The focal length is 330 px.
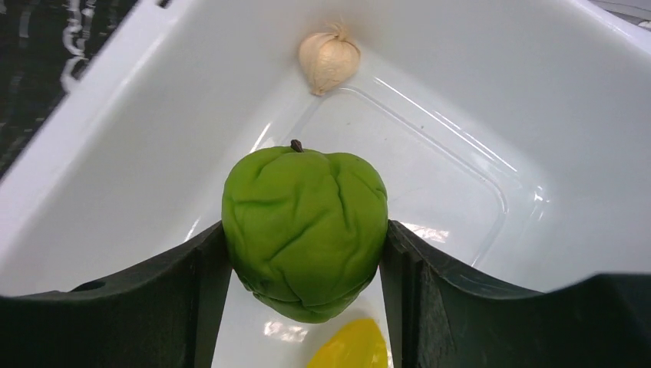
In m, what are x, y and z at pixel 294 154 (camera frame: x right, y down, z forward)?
(-0.011, -0.012, 0.119)

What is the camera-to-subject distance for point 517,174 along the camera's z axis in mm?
291

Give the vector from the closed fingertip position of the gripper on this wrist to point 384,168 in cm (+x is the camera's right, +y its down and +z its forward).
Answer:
(5.9, -3.4, 14.3)

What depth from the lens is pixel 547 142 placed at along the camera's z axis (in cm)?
25.7

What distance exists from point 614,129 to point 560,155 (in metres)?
0.05

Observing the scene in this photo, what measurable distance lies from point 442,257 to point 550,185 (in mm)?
246

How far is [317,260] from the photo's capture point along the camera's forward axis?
10.8cm

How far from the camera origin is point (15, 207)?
0.483 ft

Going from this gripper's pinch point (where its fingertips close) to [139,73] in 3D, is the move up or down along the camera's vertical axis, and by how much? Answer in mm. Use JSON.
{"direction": "up", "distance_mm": 71}

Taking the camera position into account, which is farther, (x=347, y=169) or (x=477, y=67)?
(x=477, y=67)

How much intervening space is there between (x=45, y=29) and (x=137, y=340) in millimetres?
368

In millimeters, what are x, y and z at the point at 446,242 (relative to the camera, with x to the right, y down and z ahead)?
(105, 48, 288)

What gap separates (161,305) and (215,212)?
21.9 centimetres

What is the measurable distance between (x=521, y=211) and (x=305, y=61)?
0.741 feet

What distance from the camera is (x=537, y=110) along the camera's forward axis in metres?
0.24

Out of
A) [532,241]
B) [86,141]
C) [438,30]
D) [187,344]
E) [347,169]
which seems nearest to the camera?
[187,344]

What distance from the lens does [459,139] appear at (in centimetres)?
29.4

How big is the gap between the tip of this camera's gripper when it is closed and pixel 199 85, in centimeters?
11.7

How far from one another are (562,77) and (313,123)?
0.18 m

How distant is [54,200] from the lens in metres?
0.15

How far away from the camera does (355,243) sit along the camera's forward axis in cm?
11.1

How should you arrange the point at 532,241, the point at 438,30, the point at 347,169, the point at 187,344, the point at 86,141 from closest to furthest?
the point at 187,344 → the point at 347,169 → the point at 86,141 → the point at 438,30 → the point at 532,241

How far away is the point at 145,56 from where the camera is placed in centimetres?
15.4

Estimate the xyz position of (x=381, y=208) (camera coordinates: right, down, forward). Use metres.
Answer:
(0.020, 0.008, 0.121)

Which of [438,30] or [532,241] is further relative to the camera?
[532,241]

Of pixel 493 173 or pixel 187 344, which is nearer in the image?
pixel 187 344

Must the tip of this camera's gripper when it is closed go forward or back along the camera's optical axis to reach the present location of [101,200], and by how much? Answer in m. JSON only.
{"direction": "forward", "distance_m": 0.034}
